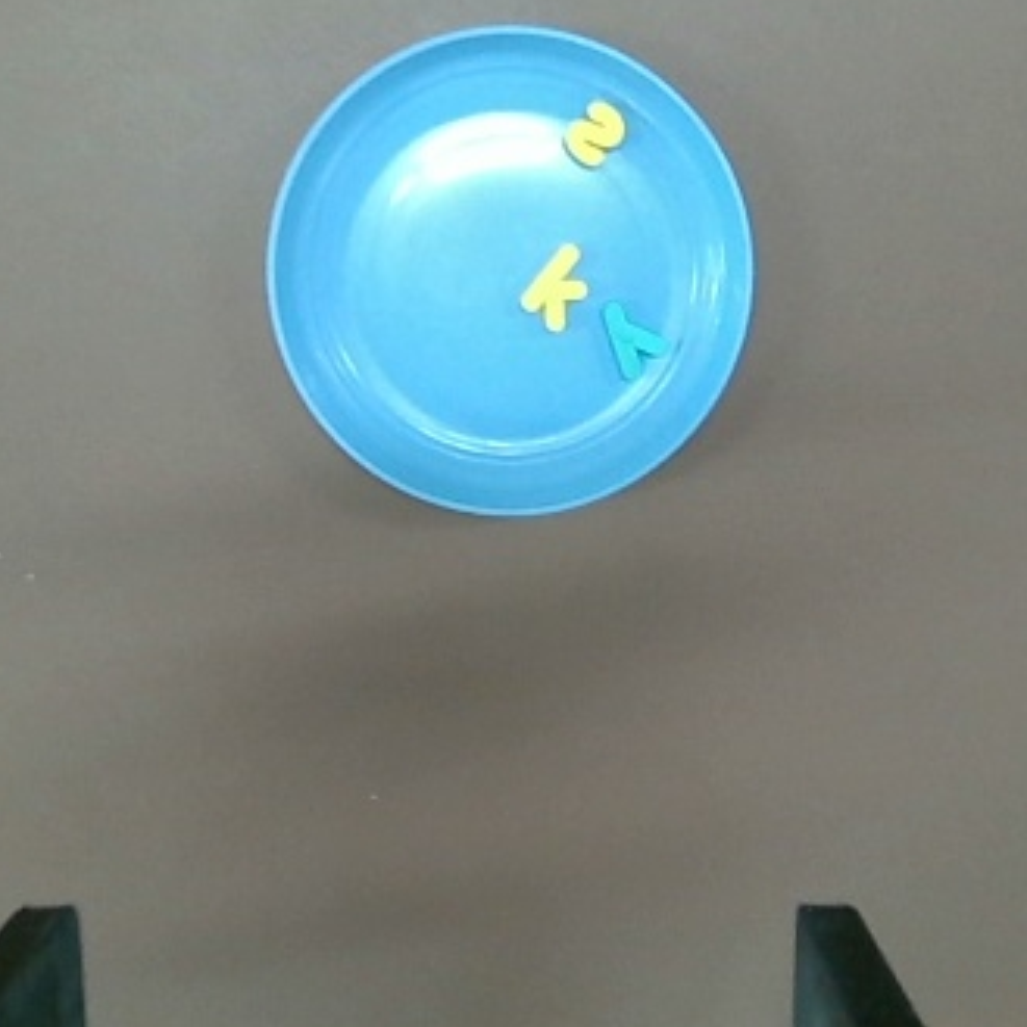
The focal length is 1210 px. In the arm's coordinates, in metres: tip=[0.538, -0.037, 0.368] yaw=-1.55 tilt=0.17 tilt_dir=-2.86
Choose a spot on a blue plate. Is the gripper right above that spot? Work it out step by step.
Blue plate: at (513, 251)
Spot straight below the gripper: (456, 411)
Offset right in the image ≈ 0.025 m
Offset up in the image ≈ 0.066 m
Image right, in the arm's axes = (cos(yaw), sin(yaw)) = (cos(-1.55), sin(-1.55)) = (0.021, -1.000)
Image up, in the arm's axes = (-sin(yaw), cos(yaw)) = (1.000, 0.021)
Move = offset right * image right + offset up * image up = 0.025 * (0.021, -1.000) + 0.066 * (1.000, 0.021) = (0.067, -0.024) m
New position = tip + move = (0.538, -0.037) + (0.067, -0.024) = (0.605, -0.061) m
Length of the move = sqrt(0.067^2 + (-0.024)^2) = 0.071 m
Lined up (within 0.02 m)? 0.071 >= 0.02, so no
